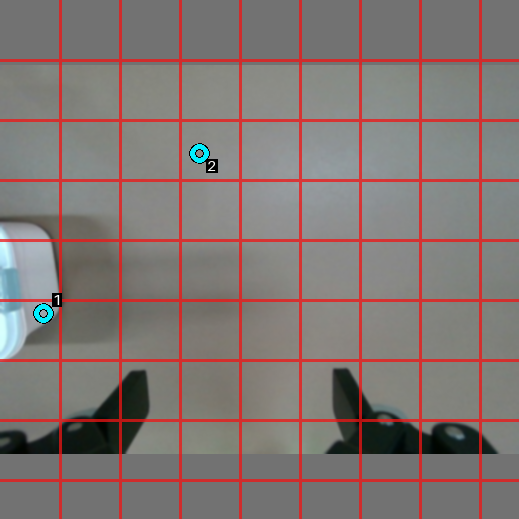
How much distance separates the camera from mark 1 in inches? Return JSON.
{"estimate_in": 22.1}
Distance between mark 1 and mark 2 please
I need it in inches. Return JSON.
{"estimate_in": 15.9}
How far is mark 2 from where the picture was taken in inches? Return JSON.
{"estimate_in": 22.7}
